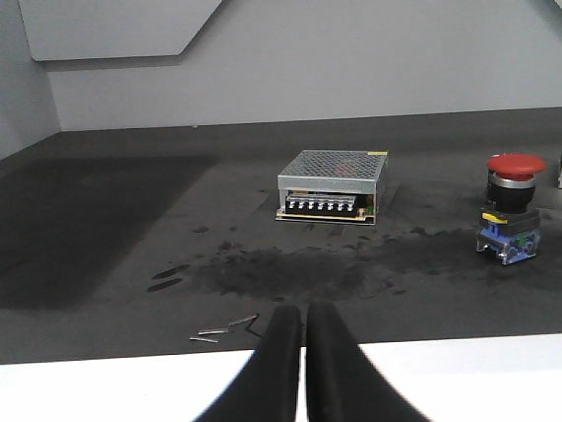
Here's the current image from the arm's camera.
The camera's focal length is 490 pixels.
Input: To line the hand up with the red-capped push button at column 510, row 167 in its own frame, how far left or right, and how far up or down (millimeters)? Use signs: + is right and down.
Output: 150, 24
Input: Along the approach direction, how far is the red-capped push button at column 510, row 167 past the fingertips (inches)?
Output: 9.2
